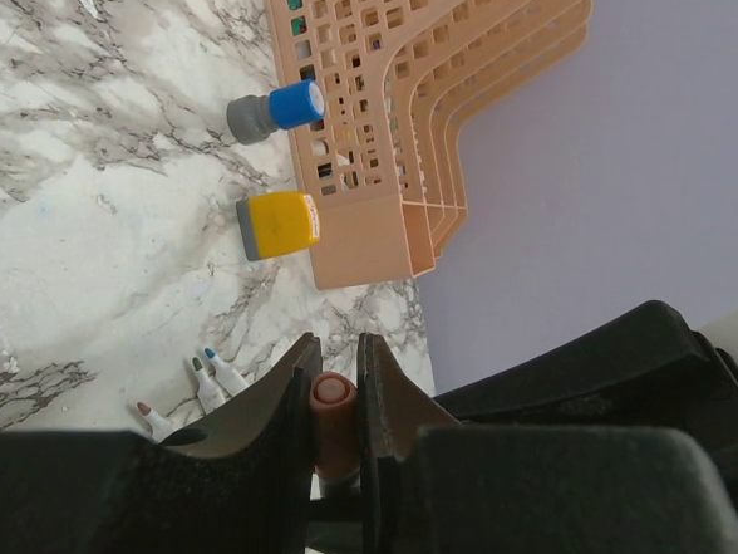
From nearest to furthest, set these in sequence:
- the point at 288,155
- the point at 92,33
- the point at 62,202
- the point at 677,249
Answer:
the point at 62,202 < the point at 92,33 < the point at 288,155 < the point at 677,249

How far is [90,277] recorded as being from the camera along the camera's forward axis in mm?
226

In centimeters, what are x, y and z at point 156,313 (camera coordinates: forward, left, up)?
(26.0, 11.4, -1.9)

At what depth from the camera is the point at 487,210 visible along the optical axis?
28.00 inches

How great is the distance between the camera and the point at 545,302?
0.697m

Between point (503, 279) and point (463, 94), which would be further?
point (503, 279)

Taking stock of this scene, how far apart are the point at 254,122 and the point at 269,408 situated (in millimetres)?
294

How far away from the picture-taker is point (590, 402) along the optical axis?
14.2cm

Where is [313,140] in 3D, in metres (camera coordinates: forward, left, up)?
(0.422, 0.048, 0.117)

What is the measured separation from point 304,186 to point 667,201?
48.4 cm

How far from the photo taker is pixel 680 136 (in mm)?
618

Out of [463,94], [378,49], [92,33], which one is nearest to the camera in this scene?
[92,33]

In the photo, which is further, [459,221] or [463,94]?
[459,221]

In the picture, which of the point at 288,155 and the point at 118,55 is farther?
the point at 288,155

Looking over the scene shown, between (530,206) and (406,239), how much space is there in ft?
1.176

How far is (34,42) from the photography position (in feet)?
0.712

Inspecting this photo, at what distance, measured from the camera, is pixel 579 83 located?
0.651m

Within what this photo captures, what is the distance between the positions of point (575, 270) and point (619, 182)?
0.418 feet

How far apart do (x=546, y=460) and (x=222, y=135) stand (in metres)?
0.342

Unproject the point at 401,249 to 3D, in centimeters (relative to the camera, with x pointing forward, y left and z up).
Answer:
(39.9, -2.6, 2.2)

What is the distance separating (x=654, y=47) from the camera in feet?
2.026

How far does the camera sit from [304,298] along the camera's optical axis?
0.410 meters

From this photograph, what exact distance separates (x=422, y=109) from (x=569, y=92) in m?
0.247
